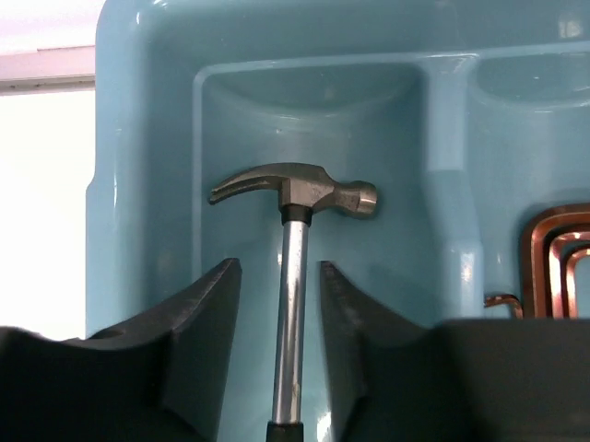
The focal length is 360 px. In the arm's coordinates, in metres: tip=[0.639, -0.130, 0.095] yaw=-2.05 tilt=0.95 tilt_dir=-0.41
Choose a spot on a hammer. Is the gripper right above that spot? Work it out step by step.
Hammer: pixel (308, 191)
Spot straight below the gripper: (278, 267)
Offset right in the image ≈ 0.012 m
Offset up in the image ≈ 0.034 m
Image right, in the arm's axes = (cos(yaw), sin(yaw)) = (cos(-2.05), sin(-2.05)) = (-0.461, -0.887)
Image up, in the arm's axes = (-sin(yaw), cos(yaw)) = (0.887, -0.461)
Move = offset right × image right + offset up × image up = 0.012 × (-0.461, -0.887) + 0.034 × (0.887, -0.461) = (0.025, -0.026) m
Target = tip + move = (0.639, -0.130) + (0.025, -0.026) = (0.664, -0.156) m
Length of the move = √(0.025² + (-0.026)²) = 0.036 m
Lined up (within 0.02 m)? 0.036 ≥ 0.02, so no
